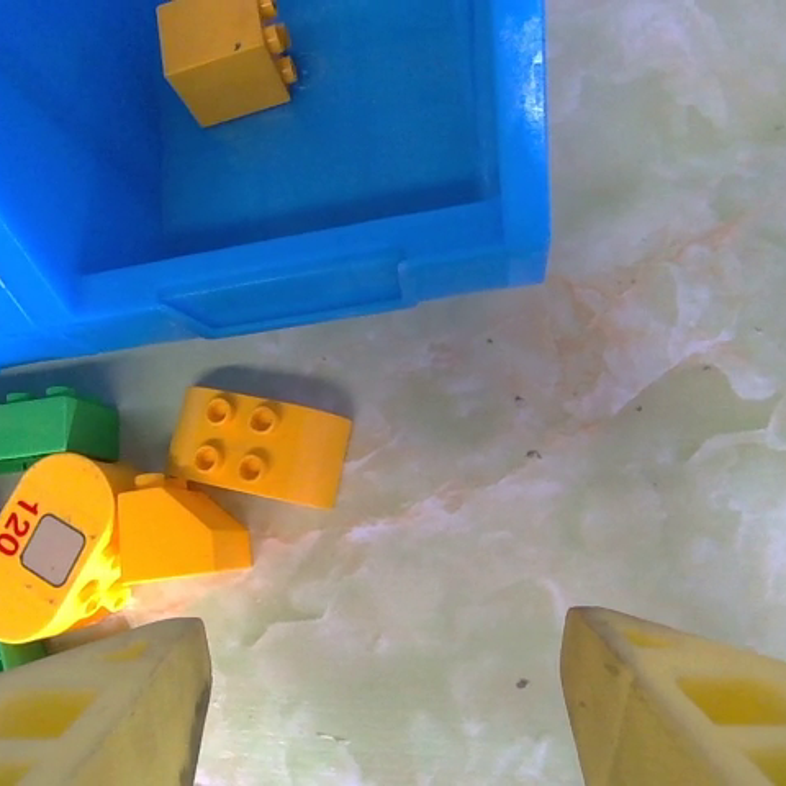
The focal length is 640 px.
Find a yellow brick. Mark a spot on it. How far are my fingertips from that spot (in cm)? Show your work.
Where the fingertips would meet: at (385, 643), depth ≈ 9.3 cm
Yellow brick: at (225, 61), depth ≈ 22.8 cm
Forward = object depth − fingertip depth = 22.8 − 9.3 = 13.5 cm
Right of the fingertips ≈ -5.5 cm
Down from the fingertips ≈ -15.6 cm
Total distance = √(forward² + right² + down²) = √(13.5² + (-5.5)² + (-15.6)²) = 21.4 cm
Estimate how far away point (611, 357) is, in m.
0.21
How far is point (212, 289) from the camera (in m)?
0.19
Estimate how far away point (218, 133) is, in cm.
25.8
